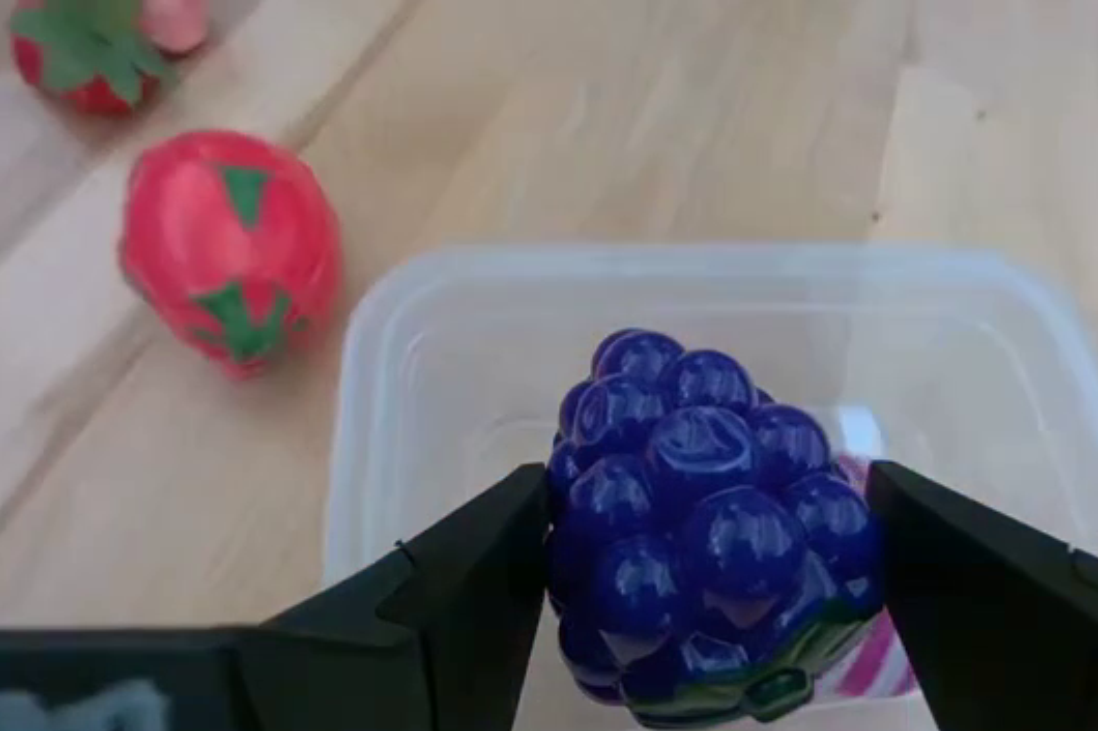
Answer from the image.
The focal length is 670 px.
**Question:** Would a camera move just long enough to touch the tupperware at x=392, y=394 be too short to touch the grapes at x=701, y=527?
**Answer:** no

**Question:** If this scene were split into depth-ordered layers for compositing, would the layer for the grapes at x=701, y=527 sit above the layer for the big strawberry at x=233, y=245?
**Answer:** yes

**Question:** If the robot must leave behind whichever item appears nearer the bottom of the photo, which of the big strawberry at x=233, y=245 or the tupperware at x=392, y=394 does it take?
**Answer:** the big strawberry

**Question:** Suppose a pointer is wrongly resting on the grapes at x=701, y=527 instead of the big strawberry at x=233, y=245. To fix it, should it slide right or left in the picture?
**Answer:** left

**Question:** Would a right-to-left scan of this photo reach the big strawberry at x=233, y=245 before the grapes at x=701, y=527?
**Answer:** no

